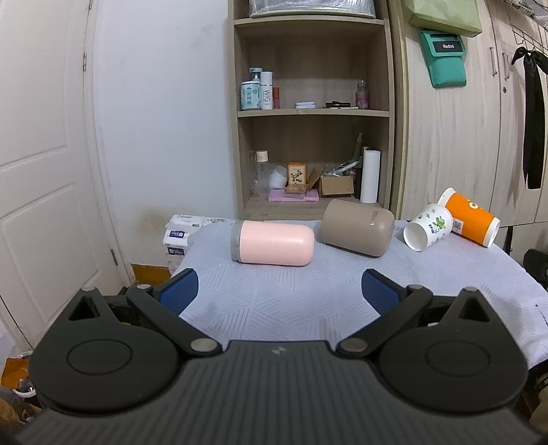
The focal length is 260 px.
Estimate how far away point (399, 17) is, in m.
0.508
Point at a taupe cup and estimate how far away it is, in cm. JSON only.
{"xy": [358, 226], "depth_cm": 36.2}
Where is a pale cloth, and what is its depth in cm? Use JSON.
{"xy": [281, 301], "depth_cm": 29.2}
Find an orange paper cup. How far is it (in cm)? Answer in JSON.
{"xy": [471, 217], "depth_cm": 38.2}
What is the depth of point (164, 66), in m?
0.968
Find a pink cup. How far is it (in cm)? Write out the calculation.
Pixel: (274, 242)
Endpoints: (231, 241), (314, 246)
Apparent size = sqrt((314 - 231)**2 + (246 - 241)**2) = 83 px
Actual size ~ 11.5 cm
Depth = focal length * actual size / apparent size = 260 * 11.5 / 83 = 36.0 cm
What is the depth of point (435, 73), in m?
0.536
